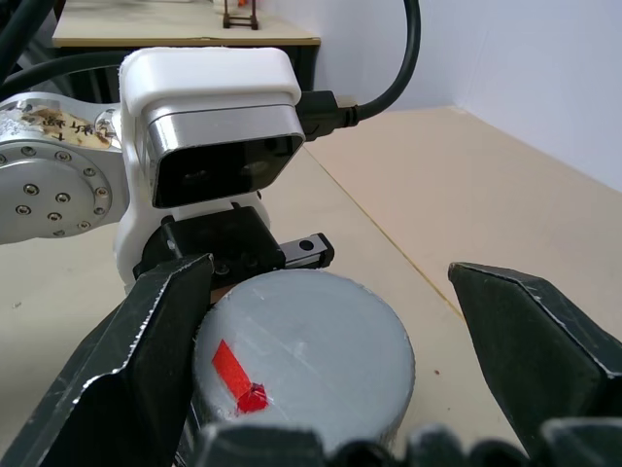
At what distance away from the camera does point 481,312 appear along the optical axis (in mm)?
87

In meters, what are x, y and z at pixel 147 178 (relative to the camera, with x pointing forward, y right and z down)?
(0.114, -0.047, -0.016)

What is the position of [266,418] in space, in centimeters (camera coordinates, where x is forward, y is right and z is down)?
(6.5, -0.7, 3.2)

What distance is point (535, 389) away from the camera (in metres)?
0.069

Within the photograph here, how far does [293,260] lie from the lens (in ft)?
0.504

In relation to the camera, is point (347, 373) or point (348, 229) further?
point (348, 229)

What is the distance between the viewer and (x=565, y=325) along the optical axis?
0.209 ft

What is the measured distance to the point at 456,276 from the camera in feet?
0.331

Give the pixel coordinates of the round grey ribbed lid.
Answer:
(306, 336)

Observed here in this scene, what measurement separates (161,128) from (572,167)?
0.733 m

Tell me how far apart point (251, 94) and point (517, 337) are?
0.082 meters

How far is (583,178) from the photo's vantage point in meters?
0.606

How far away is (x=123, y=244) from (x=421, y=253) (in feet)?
1.079

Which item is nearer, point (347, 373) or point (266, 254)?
point (347, 373)

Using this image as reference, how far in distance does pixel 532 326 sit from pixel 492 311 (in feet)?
0.042

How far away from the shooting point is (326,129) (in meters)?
0.137

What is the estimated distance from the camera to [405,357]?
0.079 metres

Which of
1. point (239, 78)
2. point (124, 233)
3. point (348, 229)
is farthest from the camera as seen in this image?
point (348, 229)
